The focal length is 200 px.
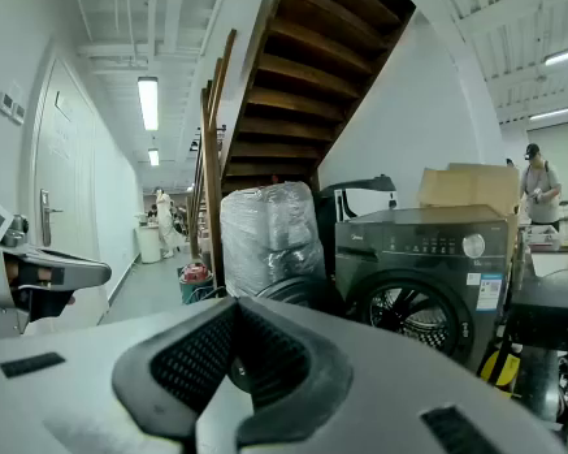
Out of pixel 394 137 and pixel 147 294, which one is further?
pixel 147 294

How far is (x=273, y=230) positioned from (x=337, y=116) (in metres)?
1.46

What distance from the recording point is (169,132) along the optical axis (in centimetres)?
285.5

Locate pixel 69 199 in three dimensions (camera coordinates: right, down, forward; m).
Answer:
(-1.518, -0.141, 0.890)

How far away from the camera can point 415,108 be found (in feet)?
4.61

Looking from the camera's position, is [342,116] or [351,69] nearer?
[351,69]

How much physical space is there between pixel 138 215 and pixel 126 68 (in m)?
3.05

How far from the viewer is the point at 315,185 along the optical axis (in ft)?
8.26

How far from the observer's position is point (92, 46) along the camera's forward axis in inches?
25.78

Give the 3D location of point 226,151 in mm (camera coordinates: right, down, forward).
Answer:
(-507, -683, 1639)

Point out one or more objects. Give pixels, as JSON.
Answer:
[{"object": "machine", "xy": [426, 276]}]

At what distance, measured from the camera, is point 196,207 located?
9.623 feet

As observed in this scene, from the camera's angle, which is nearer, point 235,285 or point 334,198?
point 235,285

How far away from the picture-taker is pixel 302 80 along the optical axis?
1.32 meters

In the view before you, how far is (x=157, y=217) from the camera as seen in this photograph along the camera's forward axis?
355.2 cm

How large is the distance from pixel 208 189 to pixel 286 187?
0.98m

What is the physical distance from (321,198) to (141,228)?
135.62 inches

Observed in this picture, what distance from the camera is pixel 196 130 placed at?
2812 mm
